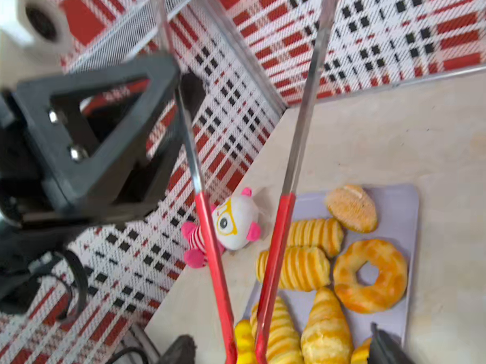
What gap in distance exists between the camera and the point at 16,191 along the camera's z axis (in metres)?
0.145

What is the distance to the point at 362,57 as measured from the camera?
0.657 meters

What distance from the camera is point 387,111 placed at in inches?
22.15

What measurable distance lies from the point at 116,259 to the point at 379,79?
0.772 meters

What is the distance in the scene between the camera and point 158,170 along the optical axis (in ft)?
0.598

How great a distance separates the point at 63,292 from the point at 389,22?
88.1 centimetres

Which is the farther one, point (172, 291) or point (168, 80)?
point (172, 291)

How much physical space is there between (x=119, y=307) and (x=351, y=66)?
81.2cm

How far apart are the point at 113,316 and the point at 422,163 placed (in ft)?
2.436

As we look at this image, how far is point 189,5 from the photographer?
761mm

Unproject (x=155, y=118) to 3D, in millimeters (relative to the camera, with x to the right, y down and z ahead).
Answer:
(-44, -30, 152)

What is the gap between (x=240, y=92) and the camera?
0.865m

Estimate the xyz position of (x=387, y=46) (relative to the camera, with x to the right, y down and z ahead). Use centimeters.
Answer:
(33.2, -29.0, 60.0)

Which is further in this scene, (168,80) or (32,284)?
(32,284)

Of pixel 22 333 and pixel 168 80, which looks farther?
pixel 22 333

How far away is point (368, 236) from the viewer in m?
0.409

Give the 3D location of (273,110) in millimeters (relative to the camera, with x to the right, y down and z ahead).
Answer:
(112, -227, 938)

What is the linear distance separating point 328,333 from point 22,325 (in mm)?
615

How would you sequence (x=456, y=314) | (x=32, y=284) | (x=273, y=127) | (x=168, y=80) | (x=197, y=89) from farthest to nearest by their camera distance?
(x=273, y=127) → (x=456, y=314) → (x=32, y=284) → (x=197, y=89) → (x=168, y=80)

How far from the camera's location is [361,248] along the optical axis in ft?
1.235

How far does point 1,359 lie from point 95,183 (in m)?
0.665

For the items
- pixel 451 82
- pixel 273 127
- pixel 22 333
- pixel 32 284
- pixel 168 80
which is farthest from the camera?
pixel 273 127

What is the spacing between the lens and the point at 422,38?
0.544m
